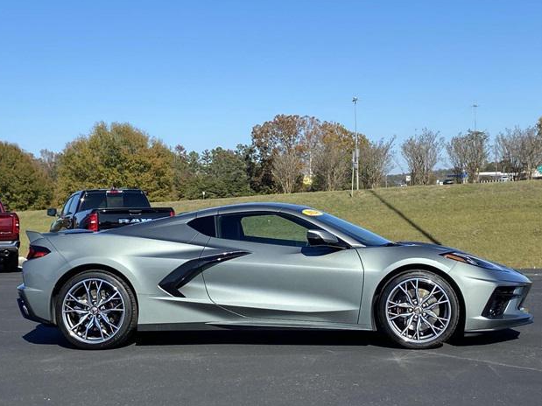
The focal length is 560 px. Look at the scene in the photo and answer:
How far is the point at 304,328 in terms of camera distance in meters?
5.06

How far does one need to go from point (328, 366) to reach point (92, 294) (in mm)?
2323

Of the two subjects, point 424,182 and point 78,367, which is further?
point 424,182

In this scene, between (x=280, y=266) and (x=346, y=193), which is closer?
(x=280, y=266)

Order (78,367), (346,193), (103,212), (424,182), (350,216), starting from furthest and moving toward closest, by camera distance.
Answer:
1. (424,182)
2. (346,193)
3. (350,216)
4. (103,212)
5. (78,367)

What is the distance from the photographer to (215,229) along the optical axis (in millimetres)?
5449

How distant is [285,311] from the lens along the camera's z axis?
5072mm

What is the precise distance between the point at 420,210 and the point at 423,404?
21.1 meters

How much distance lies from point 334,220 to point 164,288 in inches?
71.1

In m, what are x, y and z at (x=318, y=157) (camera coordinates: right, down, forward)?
(4.07, -3.96, 47.97)

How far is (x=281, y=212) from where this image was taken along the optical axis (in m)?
5.49

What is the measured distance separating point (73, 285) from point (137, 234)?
764 millimetres

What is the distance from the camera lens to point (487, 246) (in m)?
15.7

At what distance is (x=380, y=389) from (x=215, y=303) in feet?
5.82

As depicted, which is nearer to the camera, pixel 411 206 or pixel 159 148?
pixel 411 206

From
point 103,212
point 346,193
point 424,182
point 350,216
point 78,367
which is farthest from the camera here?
point 424,182

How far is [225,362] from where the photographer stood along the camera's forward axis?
480 centimetres

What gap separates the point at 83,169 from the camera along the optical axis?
194 feet

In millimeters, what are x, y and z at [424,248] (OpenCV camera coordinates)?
(1417, 425, 5155)

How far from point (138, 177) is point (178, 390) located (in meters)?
57.0

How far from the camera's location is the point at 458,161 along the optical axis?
37.5 meters

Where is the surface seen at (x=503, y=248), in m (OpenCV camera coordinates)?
(6.28, 1.24, 15.10)

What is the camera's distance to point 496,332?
5723 millimetres
